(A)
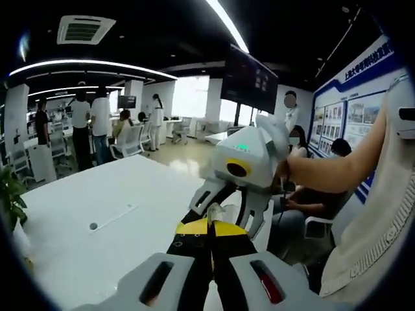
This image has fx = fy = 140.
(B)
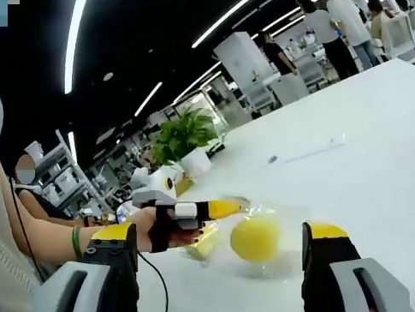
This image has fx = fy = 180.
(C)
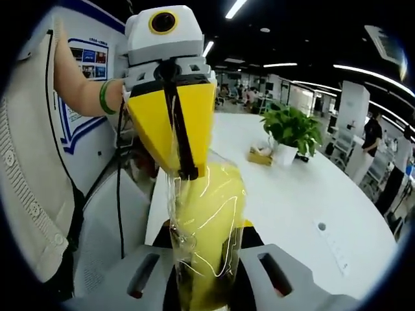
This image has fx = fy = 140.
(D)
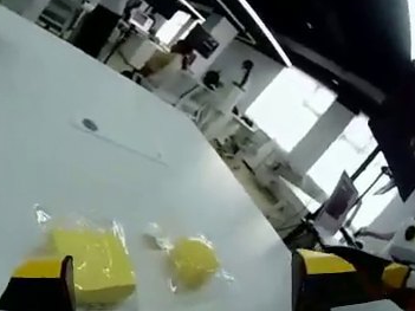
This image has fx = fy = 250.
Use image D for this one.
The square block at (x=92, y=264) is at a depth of 213 mm.
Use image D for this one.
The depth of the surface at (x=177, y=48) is 2480 mm.
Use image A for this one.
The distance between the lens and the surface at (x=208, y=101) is 5042 mm.
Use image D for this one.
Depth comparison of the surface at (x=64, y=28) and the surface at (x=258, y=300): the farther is the surface at (x=64, y=28).
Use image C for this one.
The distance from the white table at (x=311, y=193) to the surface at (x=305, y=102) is 5865 mm.
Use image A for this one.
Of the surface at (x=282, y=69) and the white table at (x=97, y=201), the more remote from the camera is the surface at (x=282, y=69).
